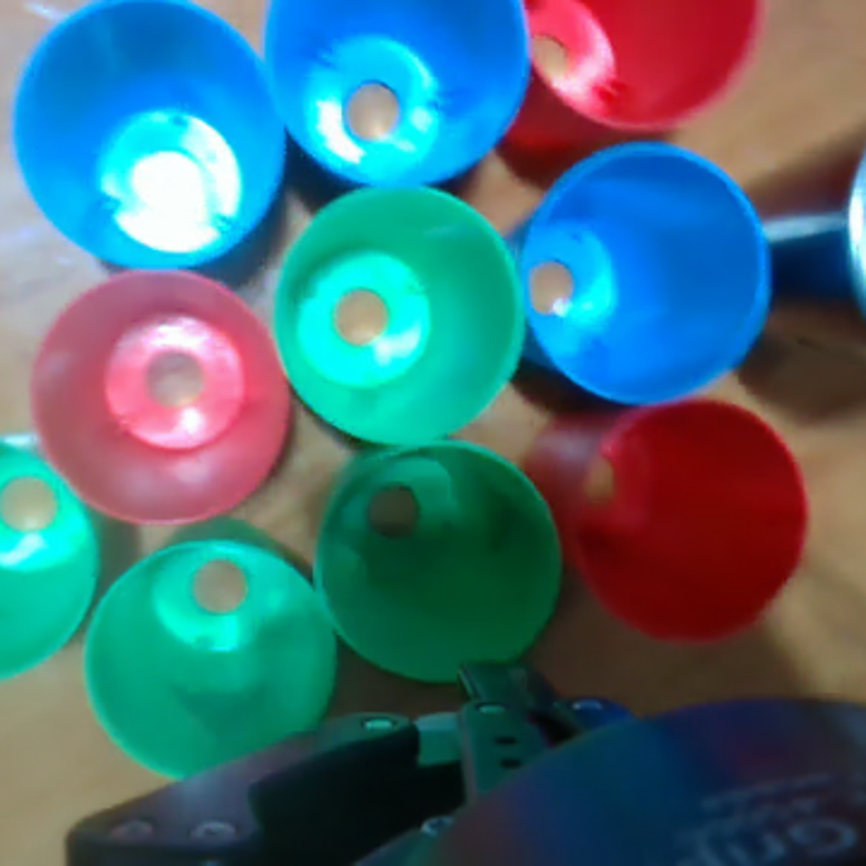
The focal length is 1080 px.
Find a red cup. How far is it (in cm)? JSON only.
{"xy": [669, 482], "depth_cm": 42.2}
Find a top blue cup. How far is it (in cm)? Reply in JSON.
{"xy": [150, 140], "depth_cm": 40.3}
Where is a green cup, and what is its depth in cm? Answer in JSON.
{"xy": [402, 325], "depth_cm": 41.8}
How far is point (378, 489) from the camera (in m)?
0.423
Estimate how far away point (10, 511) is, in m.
0.413
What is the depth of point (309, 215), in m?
0.413
